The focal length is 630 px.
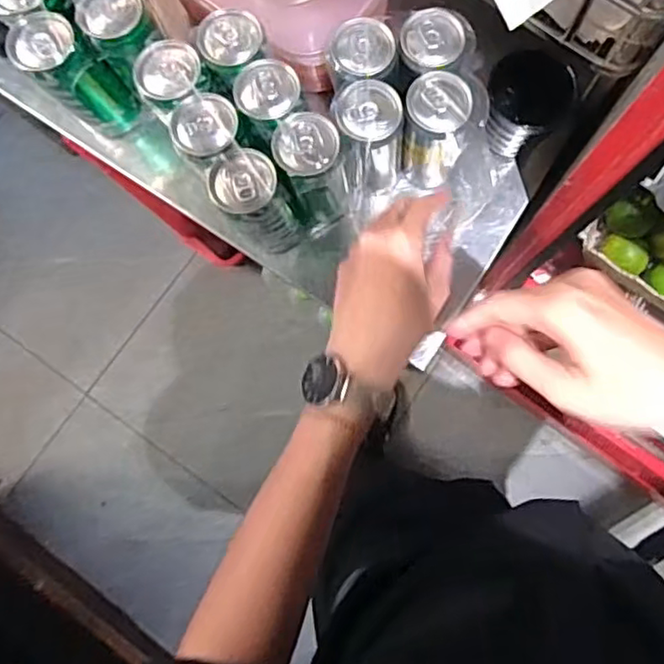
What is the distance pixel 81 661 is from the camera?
53.11 inches

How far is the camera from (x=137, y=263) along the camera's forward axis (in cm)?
145.0

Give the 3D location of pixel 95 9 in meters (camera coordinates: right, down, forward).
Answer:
(-0.194, -0.269, 0.511)

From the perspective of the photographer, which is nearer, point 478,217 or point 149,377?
point 478,217

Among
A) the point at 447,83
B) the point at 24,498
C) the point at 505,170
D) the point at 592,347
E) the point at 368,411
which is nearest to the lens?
the point at 592,347

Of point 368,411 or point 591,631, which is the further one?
point 368,411

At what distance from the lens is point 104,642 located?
1341 mm

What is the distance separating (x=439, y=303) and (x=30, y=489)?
1.26m

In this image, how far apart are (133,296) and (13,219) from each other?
0.33 m

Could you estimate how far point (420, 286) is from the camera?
1.294ft

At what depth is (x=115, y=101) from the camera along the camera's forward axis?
0.61m

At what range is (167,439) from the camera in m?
1.44

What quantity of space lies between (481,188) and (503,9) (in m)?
0.18

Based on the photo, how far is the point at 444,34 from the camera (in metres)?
0.49

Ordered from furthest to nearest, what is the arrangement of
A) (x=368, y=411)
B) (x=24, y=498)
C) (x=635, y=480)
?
(x=24, y=498) → (x=635, y=480) → (x=368, y=411)

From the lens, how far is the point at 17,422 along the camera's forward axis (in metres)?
1.46

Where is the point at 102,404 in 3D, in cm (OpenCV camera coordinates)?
(-47.9, 13.7, 146.2)

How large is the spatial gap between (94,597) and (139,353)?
1.527ft

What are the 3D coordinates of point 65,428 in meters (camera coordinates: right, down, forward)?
(-0.547, 0.183, 1.457)

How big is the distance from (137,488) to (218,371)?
29.0cm

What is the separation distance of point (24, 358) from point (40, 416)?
13.0 centimetres

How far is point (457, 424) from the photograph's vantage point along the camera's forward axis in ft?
4.46

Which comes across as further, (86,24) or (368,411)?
(86,24)
